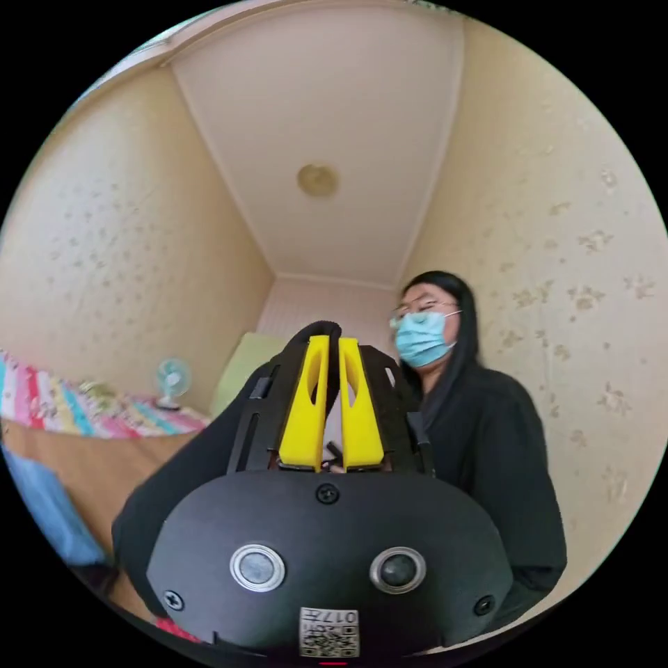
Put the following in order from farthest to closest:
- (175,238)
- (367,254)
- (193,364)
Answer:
1. (367,254)
2. (193,364)
3. (175,238)

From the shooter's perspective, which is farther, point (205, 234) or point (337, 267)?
point (337, 267)

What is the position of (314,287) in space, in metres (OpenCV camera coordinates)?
(-0.405, -0.951, 3.441)

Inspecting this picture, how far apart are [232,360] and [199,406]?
2.697 ft

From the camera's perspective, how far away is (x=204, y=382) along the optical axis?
2178 millimetres

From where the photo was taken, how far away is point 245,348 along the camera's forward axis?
275.4 cm

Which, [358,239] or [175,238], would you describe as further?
[358,239]

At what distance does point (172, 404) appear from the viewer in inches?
55.10

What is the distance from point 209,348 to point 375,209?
263.8 centimetres

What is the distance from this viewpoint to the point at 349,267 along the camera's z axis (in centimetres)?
307.2

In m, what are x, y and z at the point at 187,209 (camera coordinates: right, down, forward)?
(-1.520, -1.332, 1.382)

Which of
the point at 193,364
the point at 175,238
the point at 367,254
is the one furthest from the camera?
the point at 367,254

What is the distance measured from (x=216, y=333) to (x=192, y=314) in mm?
485

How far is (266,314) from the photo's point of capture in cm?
328.4

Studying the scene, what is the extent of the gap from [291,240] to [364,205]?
1224mm

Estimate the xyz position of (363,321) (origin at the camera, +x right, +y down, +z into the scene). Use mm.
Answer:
(444, -321, 3203)

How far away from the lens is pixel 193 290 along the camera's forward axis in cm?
179.5

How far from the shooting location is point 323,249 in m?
2.76

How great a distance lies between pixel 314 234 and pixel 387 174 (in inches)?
51.64

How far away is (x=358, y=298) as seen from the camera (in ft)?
10.97

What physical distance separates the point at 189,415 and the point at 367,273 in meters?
3.11

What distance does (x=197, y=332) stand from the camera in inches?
77.51

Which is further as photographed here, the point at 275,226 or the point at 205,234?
the point at 275,226
